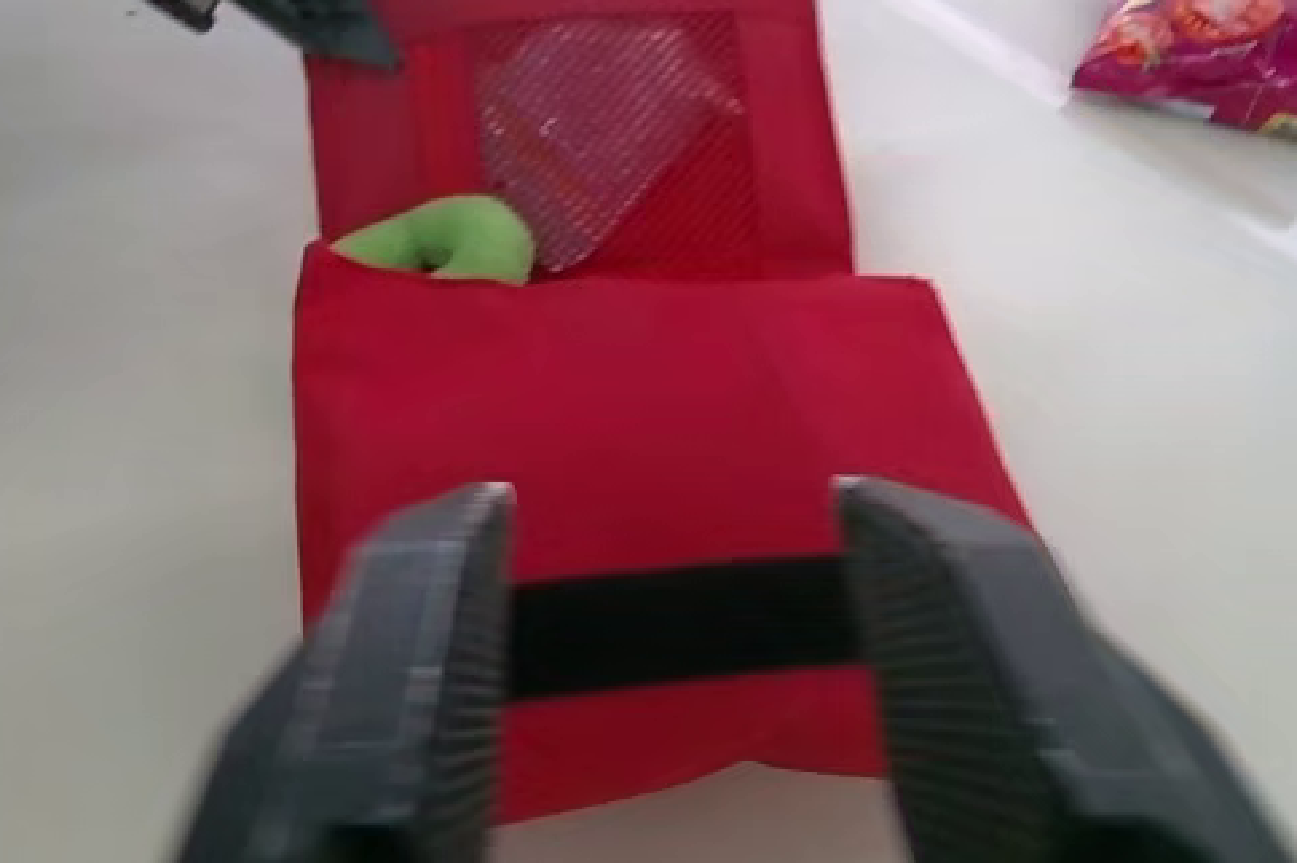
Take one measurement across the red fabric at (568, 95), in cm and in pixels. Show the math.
True size: about 18.1 cm
Edges: (312, 115), (825, 77)
Apparent size = sqrt((825 - 312)^2 + (115 - 77)^2) = 514 px
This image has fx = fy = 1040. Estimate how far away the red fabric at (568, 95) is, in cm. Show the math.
Depth = focal length * true size / apparent size = 1040 * 18.1 / 514 = 36.6 cm
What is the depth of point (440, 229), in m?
0.342
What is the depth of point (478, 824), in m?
0.069
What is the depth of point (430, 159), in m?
0.355
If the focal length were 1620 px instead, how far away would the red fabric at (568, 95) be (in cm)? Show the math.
Depth = focal length * true size / apparent size = 1620 * 18.1 / 514 = 57.0 cm
